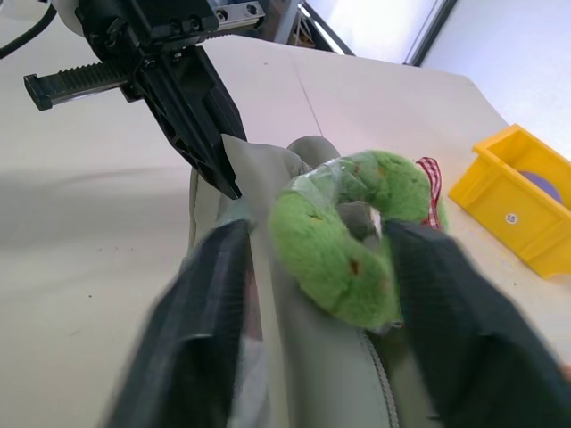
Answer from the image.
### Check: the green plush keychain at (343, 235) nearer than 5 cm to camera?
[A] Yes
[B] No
B

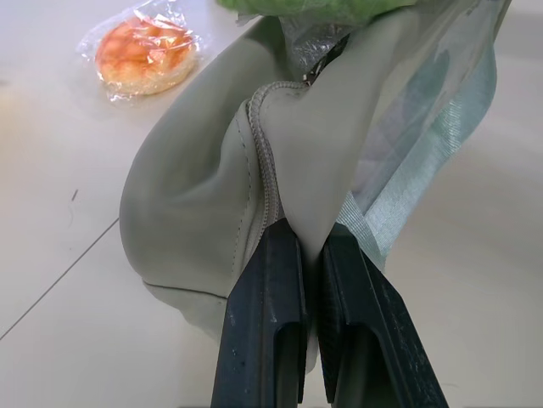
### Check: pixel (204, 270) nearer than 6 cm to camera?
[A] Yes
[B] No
B

